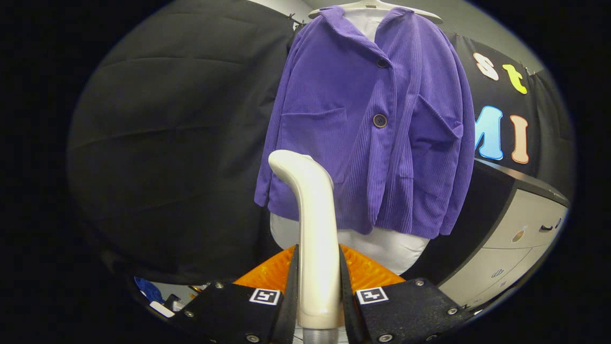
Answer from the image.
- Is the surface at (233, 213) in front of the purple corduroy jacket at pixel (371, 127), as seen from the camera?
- no
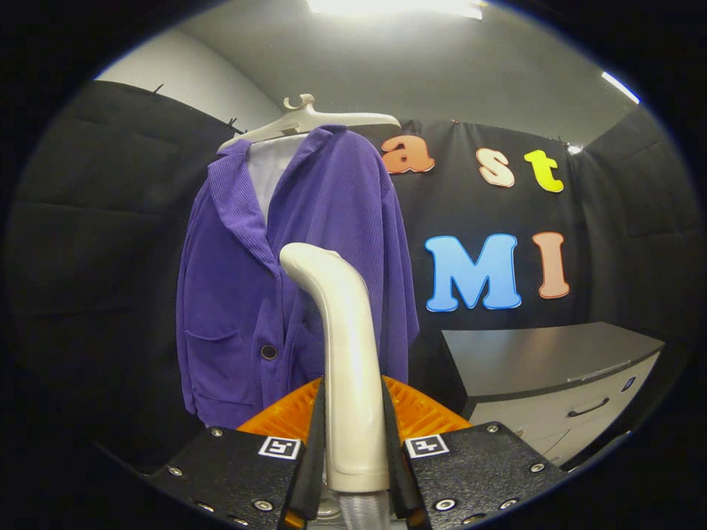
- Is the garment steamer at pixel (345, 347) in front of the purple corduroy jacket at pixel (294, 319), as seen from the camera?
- yes
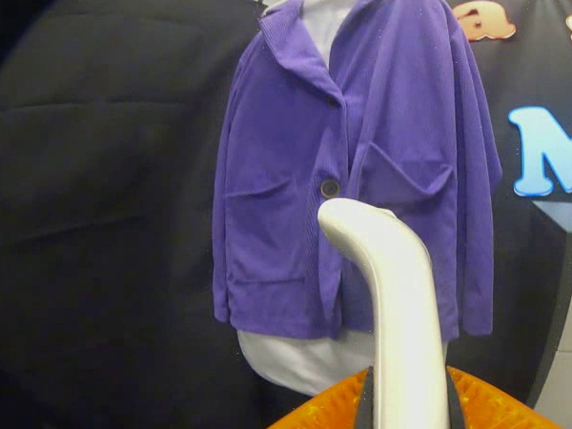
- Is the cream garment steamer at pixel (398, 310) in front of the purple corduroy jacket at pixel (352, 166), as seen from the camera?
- yes
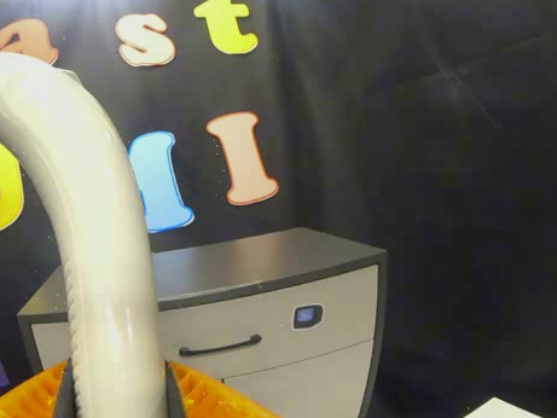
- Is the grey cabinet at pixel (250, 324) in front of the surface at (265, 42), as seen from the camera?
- yes
